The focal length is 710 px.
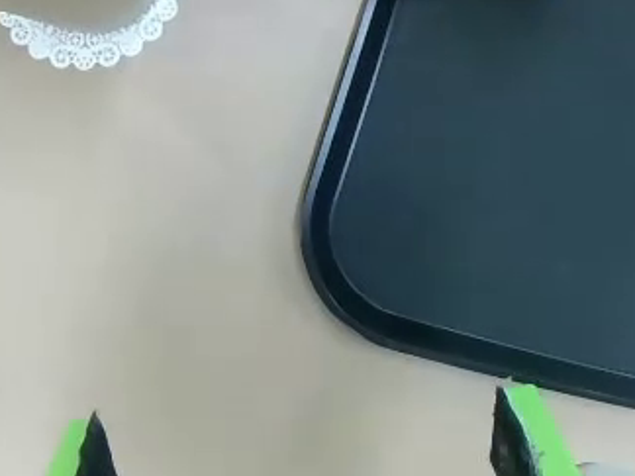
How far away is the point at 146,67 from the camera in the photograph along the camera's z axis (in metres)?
0.309

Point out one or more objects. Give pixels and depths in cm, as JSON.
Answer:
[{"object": "lacy white coaster", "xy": [95, 44], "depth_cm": 30.5}, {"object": "tray", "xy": [575, 149], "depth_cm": 32.9}]

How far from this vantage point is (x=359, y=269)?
32.9 cm

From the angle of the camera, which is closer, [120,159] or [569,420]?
[120,159]

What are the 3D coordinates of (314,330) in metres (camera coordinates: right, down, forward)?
(-0.001, 0.043, 0.333)

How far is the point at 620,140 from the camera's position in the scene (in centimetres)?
33.1

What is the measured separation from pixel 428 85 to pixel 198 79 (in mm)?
105

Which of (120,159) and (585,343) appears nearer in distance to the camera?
(120,159)

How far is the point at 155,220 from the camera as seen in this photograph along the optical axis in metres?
0.319

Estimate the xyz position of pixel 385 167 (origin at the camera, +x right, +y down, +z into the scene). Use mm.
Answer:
(31, -32, 322)

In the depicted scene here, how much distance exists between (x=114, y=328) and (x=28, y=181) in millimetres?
80

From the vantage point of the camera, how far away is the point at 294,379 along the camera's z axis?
13.23 inches

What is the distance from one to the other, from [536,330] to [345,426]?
0.343ft

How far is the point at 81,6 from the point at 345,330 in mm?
190

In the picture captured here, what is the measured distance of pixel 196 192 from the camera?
0.319m

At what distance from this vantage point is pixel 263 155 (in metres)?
0.319

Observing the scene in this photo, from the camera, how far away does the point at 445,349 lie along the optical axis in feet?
1.091
